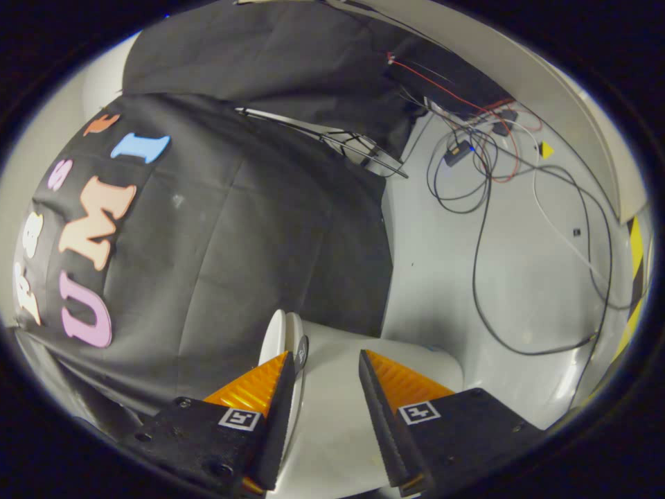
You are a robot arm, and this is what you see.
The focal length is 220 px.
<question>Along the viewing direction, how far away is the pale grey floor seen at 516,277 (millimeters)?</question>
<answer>The pale grey floor seen at 516,277 sits about 279mm away.</answer>
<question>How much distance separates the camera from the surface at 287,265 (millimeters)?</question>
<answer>About 614mm.</answer>
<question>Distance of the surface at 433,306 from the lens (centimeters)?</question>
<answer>Around 47.1cm.</answer>
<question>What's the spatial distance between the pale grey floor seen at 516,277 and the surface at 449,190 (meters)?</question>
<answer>Roughly 0.387m.</answer>
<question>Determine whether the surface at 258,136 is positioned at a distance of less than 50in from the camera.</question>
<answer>Yes.</answer>
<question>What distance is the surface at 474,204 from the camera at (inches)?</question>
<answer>I'd say 17.8in.</answer>
